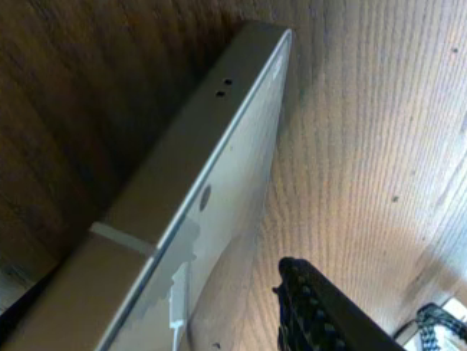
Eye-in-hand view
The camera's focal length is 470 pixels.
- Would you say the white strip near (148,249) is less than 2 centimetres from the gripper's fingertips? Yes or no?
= no
